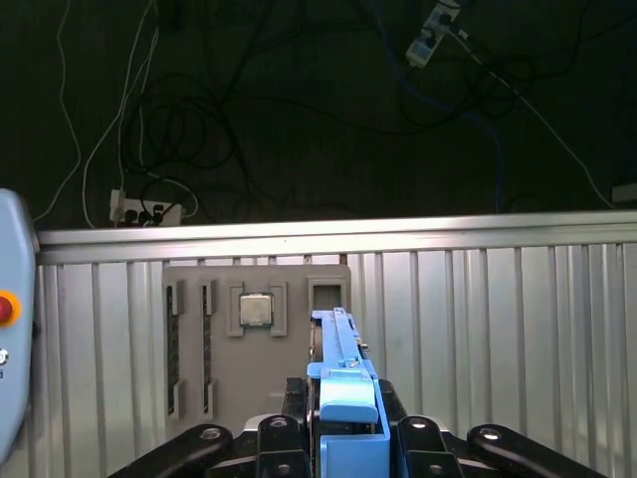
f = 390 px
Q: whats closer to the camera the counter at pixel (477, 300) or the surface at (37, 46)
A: the counter at pixel (477, 300)
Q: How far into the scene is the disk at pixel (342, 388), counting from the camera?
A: roughly 12.8 centimeters
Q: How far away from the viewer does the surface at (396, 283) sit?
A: roughly 44.0 centimeters
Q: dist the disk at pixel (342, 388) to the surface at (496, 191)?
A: roughly 131.0 centimeters
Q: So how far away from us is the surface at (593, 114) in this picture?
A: roughly 128.3 centimeters
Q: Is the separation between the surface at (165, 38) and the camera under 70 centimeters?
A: no
